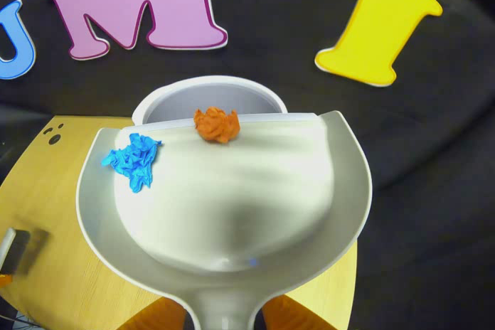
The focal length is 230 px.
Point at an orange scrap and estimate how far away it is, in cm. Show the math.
Position in the image: (216, 124)
Endpoints: (195, 125), (240, 125)
Apparent size = 240 - 195 = 45 px
Actual size ≈ 3.5 cm
Depth = focal length * actual size / apparent size = 230 * 3.5 / 45 = 17.9 cm
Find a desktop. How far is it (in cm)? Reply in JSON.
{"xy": [51, 244], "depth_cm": 43.5}
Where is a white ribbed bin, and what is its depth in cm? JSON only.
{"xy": [172, 97], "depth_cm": 36.6}
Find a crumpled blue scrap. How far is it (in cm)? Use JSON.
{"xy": [133, 160], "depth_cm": 16.5}
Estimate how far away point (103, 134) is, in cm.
16.7
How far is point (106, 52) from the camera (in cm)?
34.8
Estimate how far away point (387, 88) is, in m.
0.31
